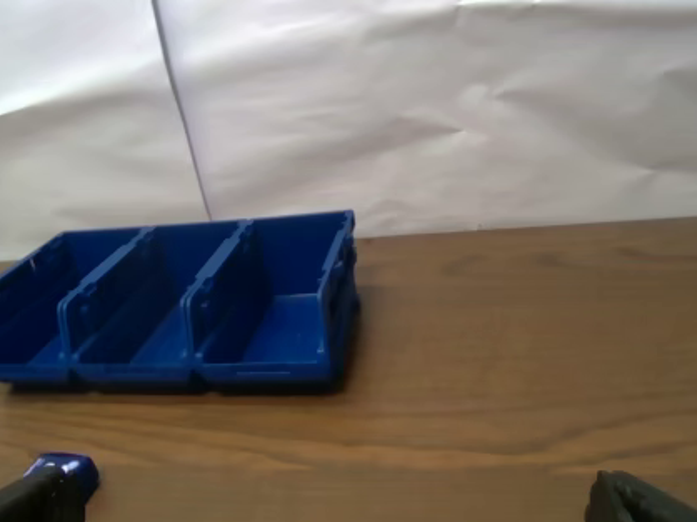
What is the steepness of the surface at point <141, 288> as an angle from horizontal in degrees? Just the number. 85
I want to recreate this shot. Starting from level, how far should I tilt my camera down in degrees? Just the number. 26
